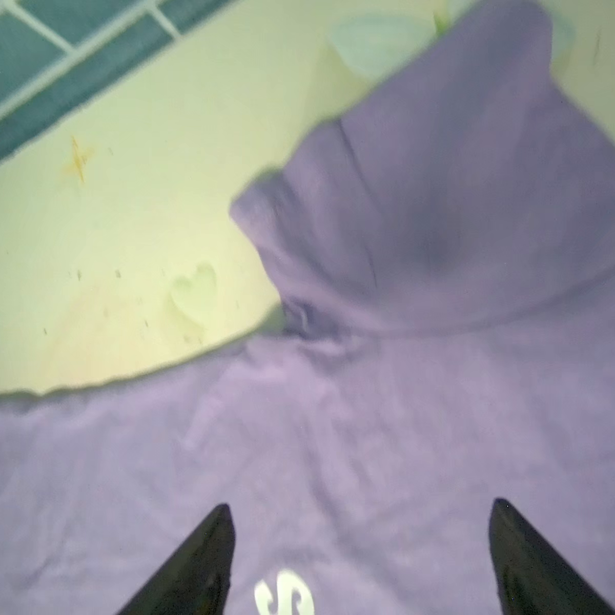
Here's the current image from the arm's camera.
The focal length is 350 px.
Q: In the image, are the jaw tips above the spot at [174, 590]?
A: yes
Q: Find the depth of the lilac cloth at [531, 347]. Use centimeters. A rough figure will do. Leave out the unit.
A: 16
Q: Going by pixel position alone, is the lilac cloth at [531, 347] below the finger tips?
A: no
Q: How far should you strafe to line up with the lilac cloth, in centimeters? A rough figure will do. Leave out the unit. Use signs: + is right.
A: +8
